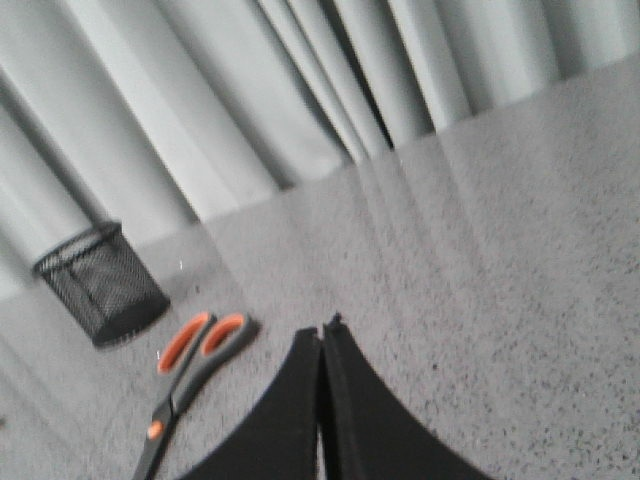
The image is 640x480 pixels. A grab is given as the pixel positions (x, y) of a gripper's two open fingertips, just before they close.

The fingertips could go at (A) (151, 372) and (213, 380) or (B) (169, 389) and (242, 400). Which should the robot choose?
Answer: A

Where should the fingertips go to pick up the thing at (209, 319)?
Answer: [[156, 361], [218, 377]]

